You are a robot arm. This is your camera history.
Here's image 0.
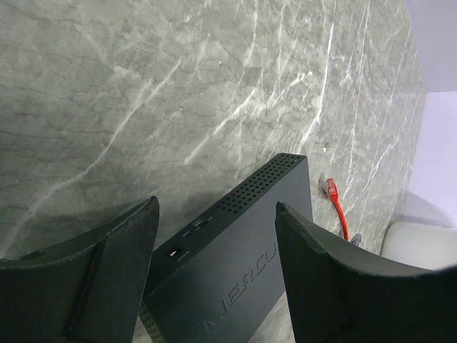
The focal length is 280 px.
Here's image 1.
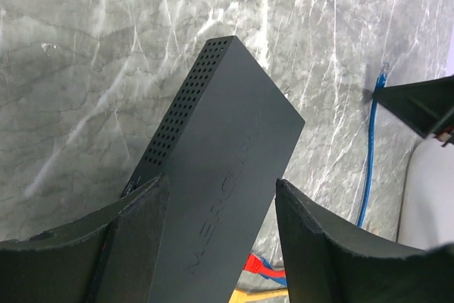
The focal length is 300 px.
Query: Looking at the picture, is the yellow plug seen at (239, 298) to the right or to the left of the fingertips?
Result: right
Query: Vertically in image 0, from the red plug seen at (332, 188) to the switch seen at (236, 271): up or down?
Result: down
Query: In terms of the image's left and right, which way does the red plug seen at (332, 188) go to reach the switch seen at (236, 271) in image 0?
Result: left
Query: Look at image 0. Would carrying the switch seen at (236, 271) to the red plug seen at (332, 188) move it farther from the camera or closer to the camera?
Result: farther
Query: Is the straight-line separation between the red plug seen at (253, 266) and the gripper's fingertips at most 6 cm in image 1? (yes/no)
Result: no
